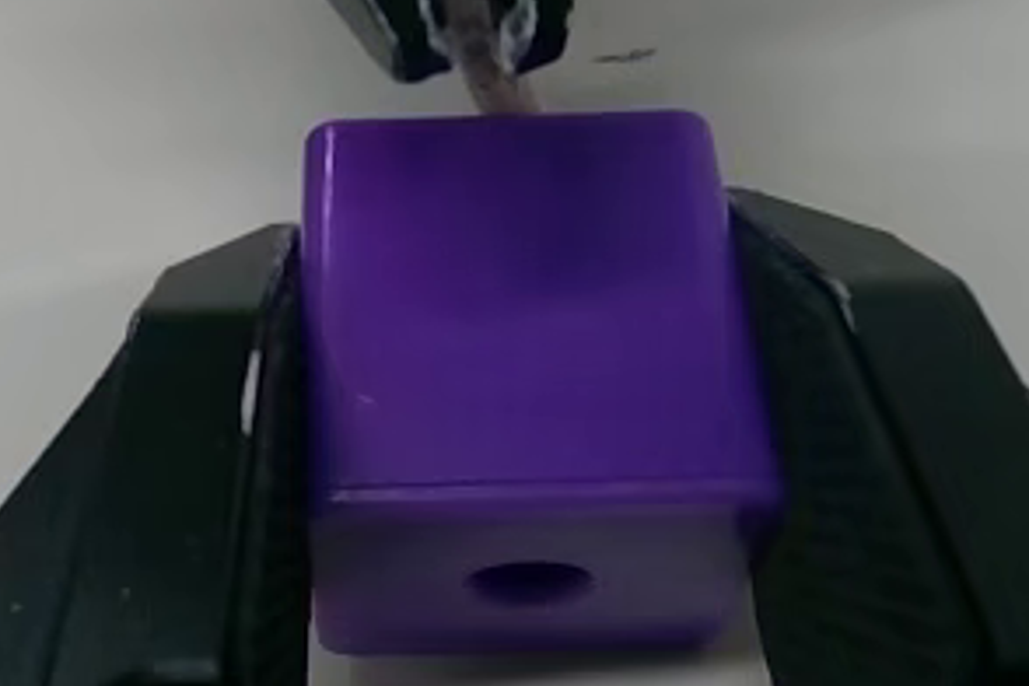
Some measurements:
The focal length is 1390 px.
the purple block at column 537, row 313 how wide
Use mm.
26 mm
